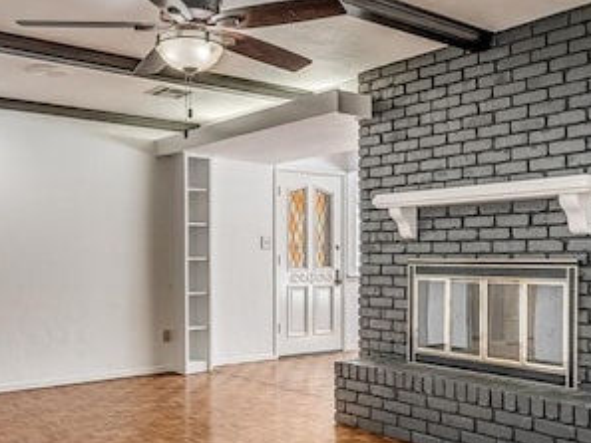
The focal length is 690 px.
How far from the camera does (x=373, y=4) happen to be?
3.67 meters

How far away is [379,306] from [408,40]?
5.94 ft

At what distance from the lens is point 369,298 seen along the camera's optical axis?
16.2 ft

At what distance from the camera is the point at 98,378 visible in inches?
251

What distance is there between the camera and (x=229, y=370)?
22.3 ft

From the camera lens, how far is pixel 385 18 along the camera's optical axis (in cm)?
379

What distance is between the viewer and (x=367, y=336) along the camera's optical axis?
494 cm

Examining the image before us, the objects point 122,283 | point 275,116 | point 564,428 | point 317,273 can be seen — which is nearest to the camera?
point 564,428

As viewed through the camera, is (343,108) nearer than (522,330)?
No

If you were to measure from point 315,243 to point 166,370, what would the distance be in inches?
93.2

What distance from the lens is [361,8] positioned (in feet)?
11.9

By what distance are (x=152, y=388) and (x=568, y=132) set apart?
3.97 m

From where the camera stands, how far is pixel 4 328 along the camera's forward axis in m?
5.84

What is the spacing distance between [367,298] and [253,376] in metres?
2.02

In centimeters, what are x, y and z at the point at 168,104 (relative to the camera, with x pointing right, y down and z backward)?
(-114, -103, -609)

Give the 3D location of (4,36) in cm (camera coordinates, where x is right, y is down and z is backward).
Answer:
(-179, -113, -421)

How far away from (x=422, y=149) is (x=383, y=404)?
5.59ft

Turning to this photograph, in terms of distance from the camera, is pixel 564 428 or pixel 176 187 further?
pixel 176 187

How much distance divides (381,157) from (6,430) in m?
3.19

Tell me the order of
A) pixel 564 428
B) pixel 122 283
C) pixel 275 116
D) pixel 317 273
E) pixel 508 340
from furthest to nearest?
pixel 317 273, pixel 122 283, pixel 275 116, pixel 508 340, pixel 564 428

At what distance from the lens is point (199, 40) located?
3.03 metres

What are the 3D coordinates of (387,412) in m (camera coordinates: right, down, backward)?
(0.58, 1.22, -4.34)

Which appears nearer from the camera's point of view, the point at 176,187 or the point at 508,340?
the point at 508,340
